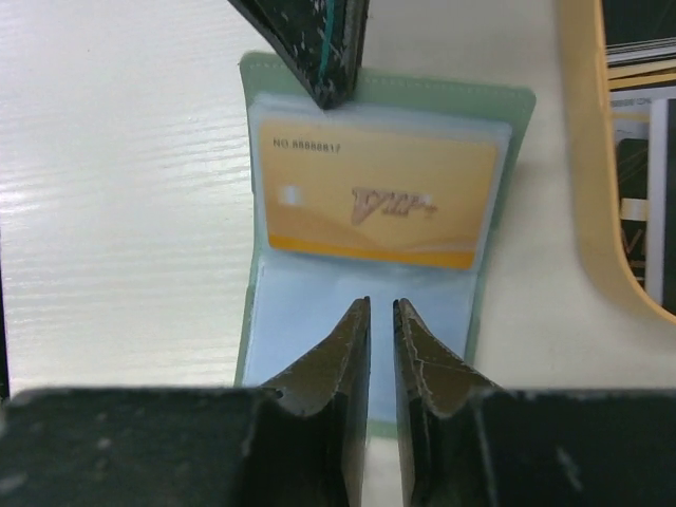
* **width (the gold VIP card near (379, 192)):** 5.4 centimetres
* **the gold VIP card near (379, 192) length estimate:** 8.9 centimetres
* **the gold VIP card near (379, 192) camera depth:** 17.2 centimetres
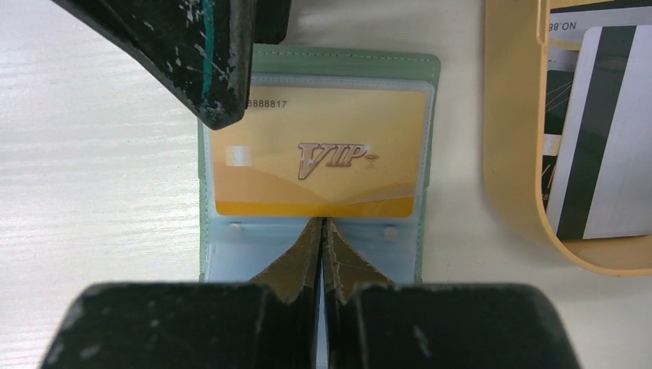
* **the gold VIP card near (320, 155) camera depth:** 13.5 centimetres
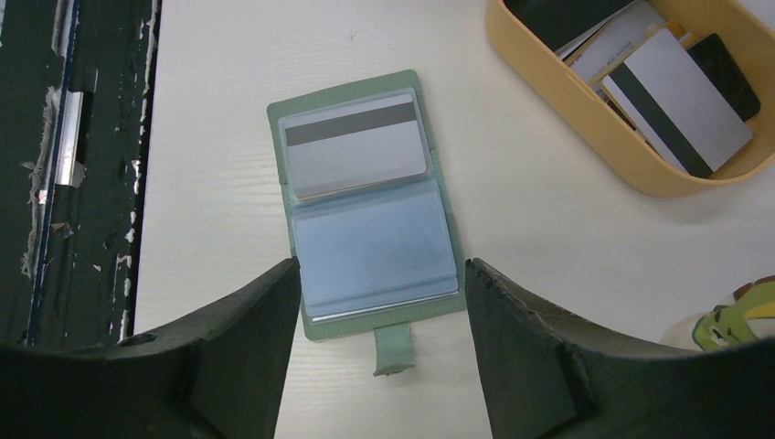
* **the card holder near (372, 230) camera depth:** 24.4 centimetres
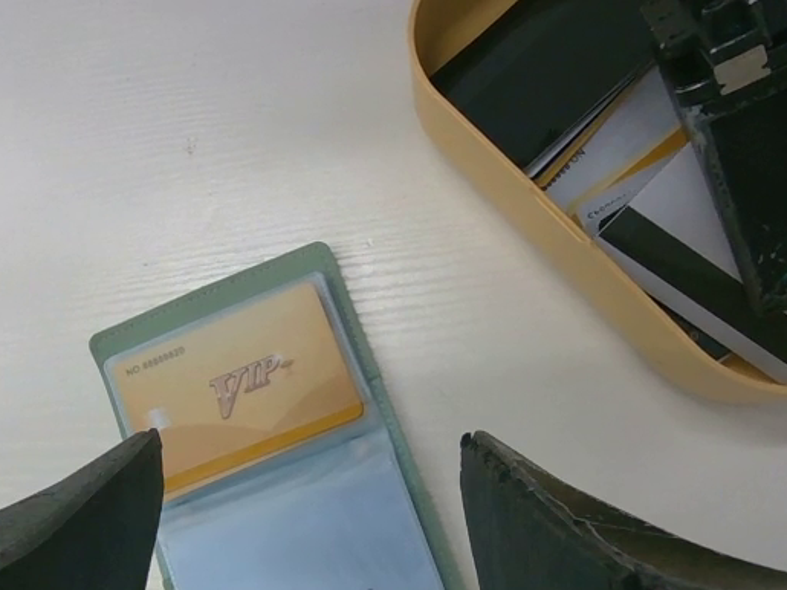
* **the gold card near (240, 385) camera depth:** 24.9 centimetres
